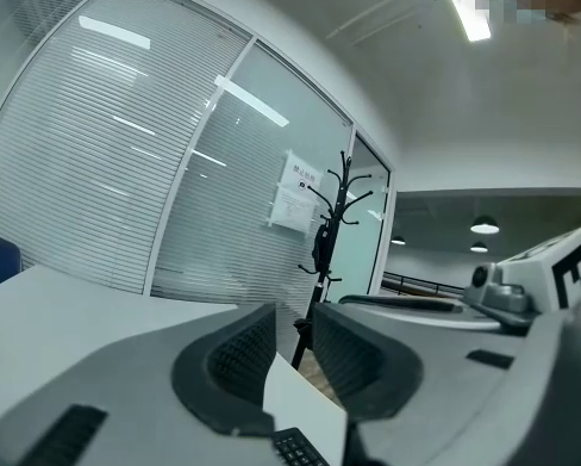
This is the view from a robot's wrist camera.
How much is the distance from the spot at pixel column 194, row 289 to the spot at pixel column 351, row 69?
(A) 15.4 ft
(B) 7.6 ft
(C) 31.1 ft
(D) 3.7 ft
Answer:
B
The spot at pixel column 175, row 274 or the spot at pixel column 351, row 69, farther from camera?
(A) the spot at pixel column 351, row 69
(B) the spot at pixel column 175, row 274
Answer:
A
Tell me by how much the spot at pixel column 392, row 163 is farther from the camera than the spot at pixel column 354, row 76.
(A) 1.0 ft
(B) 1.7 ft
(C) 0.6 ft
Answer:
B
What distance is there between the spot at pixel column 364, row 259 and the spot at pixel column 291, row 291?
(A) 3.2 ft
(B) 1.6 ft
(C) 13.1 ft
(D) 6.5 ft
Answer:
A
Find the distance between the spot at pixel column 194, row 289 and the camera.
(A) 1.4 ft
(B) 2.7 ft
Answer:
B
